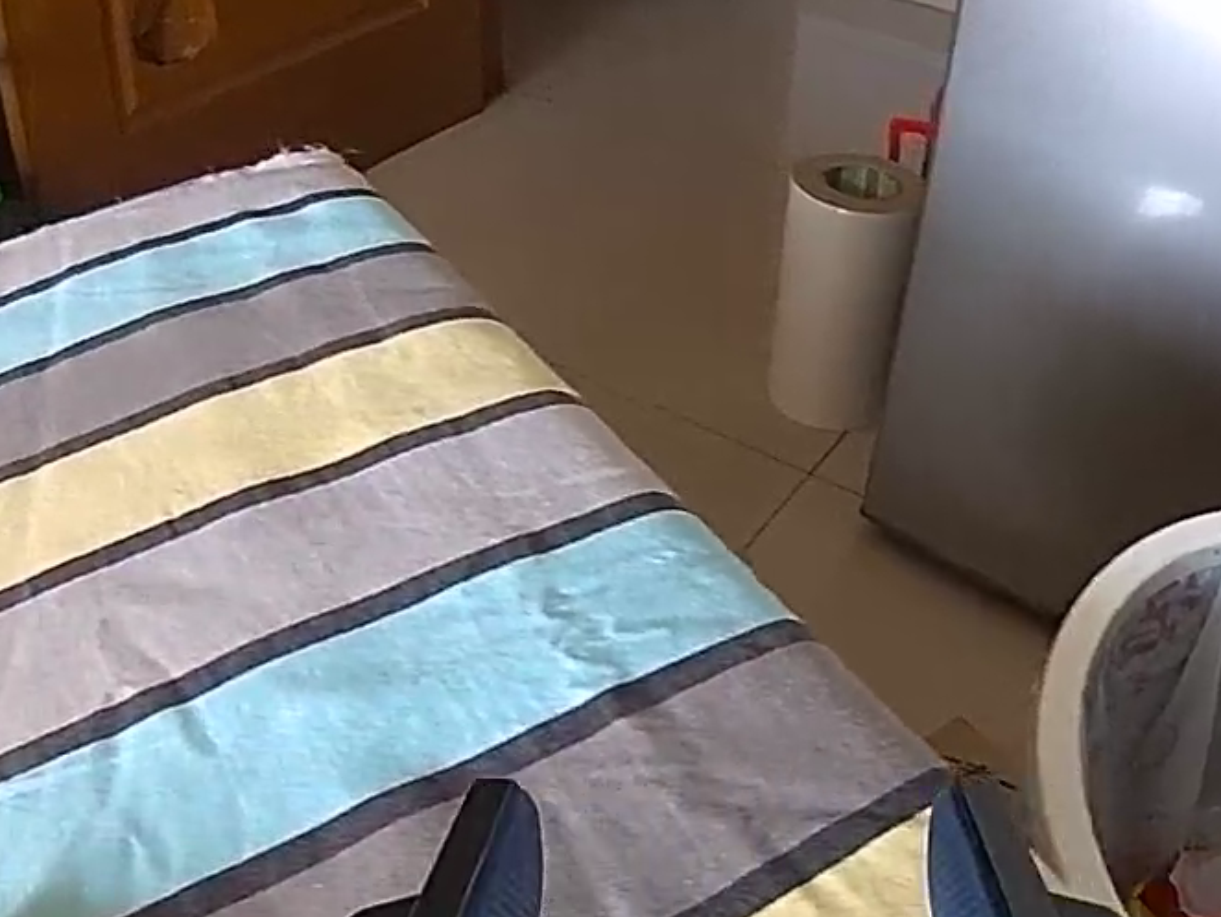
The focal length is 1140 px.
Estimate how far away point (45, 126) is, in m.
1.020
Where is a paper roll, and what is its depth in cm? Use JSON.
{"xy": [853, 207], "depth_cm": 98.8}
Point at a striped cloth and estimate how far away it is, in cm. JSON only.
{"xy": [94, 607], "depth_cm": 24.1}
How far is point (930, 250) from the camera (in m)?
0.816
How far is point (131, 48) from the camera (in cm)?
107.6
